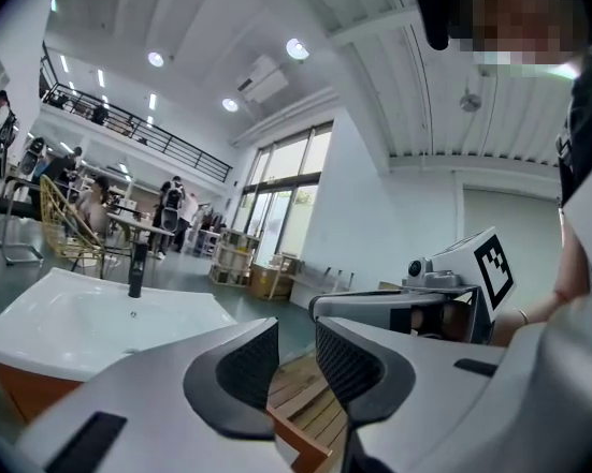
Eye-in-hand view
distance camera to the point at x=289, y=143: 4.74 meters
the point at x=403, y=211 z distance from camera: 2.05 meters
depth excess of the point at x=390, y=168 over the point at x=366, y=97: 0.88 meters
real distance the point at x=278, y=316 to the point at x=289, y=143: 4.90 meters
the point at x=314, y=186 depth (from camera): 3.64 meters
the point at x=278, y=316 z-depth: 1.81 meters
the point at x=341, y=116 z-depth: 3.27 meters
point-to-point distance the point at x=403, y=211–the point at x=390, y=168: 0.72 meters
